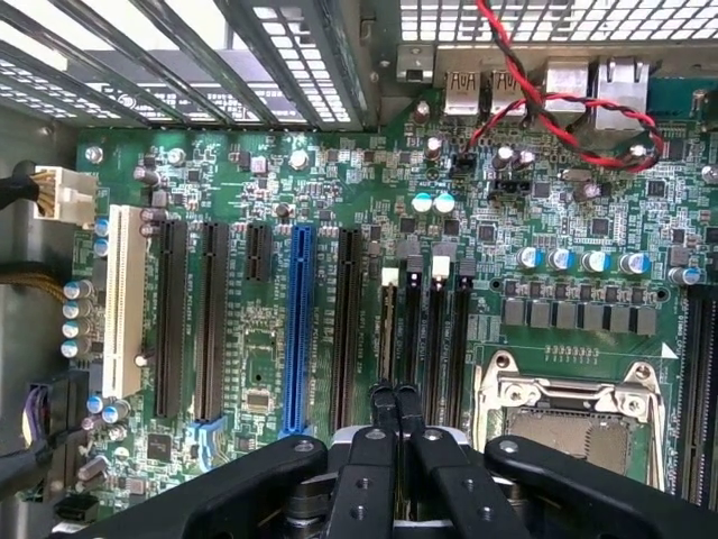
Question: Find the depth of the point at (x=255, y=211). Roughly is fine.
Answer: 200 millimetres

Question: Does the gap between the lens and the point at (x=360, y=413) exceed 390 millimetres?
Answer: no

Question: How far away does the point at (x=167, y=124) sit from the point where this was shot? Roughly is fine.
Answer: 203 millimetres

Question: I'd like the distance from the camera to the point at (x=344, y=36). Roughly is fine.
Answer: 116 millimetres

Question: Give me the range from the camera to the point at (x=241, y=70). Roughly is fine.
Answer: 141 millimetres

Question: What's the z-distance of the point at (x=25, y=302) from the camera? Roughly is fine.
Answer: 194 millimetres

